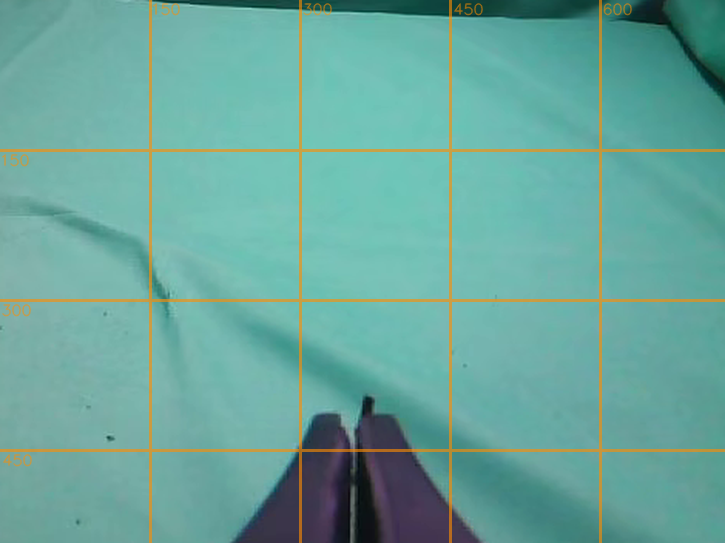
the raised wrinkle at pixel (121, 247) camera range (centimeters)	38
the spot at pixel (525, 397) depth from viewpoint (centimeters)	31
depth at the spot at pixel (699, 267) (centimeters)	38
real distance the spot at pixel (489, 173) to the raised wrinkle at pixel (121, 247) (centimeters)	21
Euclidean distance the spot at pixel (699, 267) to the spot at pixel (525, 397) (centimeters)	13
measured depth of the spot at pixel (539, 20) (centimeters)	66
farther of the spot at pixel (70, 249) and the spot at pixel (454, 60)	spot at pixel (454, 60)
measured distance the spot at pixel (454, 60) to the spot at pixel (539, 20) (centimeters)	13
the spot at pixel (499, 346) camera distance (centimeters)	33
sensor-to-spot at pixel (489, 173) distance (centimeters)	45
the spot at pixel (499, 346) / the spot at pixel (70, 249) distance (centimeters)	22
